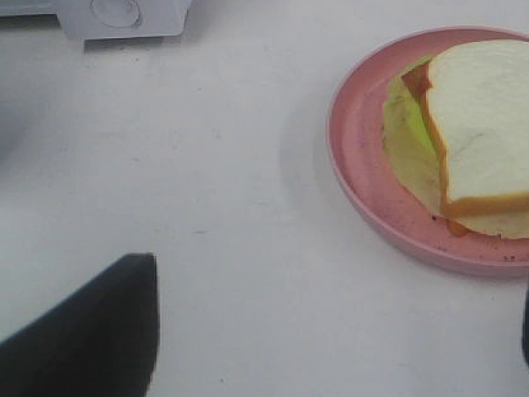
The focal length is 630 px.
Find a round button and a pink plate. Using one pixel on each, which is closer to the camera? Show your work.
Round button: pixel (112, 8), depth ~ 49.1 cm
Pink plate: pixel (384, 202), depth ~ 42.3 cm
Comparison: 42.3 < 49.1
Answer: pink plate
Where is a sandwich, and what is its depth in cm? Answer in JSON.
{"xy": [494, 141], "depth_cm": 40.0}
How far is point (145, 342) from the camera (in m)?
0.112
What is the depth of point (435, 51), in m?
0.495
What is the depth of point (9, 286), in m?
0.397
